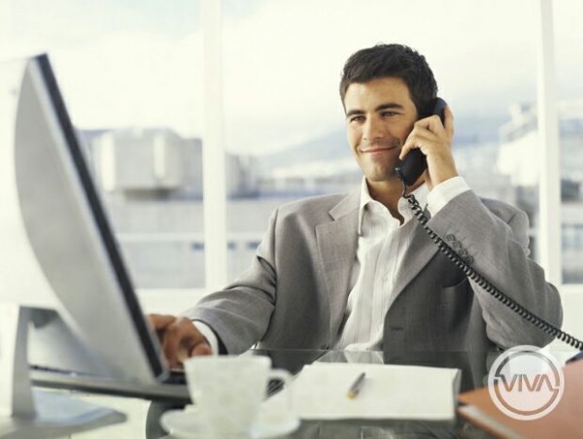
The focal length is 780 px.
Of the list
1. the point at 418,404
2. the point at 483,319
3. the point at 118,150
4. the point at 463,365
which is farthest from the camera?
the point at 118,150

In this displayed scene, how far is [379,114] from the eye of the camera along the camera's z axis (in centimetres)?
182

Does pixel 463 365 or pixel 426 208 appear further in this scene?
pixel 426 208

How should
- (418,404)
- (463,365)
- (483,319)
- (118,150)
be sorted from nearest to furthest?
(418,404)
(463,365)
(483,319)
(118,150)

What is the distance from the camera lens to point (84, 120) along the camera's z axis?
4246mm

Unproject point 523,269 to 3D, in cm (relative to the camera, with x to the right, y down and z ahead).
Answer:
(47, 10, 157)

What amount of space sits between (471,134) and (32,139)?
3.98 metres

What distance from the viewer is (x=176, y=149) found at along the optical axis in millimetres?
4836

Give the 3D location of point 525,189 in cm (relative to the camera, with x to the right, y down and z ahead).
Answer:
(137, -17, 458)

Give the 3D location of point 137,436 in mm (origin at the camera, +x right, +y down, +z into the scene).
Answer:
(-198, 279, 999)

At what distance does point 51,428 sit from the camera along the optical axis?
0.97 meters

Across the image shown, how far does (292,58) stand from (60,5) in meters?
1.27

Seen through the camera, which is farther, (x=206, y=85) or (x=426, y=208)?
(x=206, y=85)

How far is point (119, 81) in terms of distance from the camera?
4238 millimetres

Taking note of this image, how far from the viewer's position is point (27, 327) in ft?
3.20

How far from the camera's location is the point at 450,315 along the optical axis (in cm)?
172

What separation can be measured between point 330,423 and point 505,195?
4.03 metres

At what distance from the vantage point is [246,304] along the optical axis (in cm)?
168

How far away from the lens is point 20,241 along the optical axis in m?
0.90

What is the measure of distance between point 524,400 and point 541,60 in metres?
3.03

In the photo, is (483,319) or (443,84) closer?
(483,319)

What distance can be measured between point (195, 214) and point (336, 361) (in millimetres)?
5222

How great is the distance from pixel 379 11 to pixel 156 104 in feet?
4.28
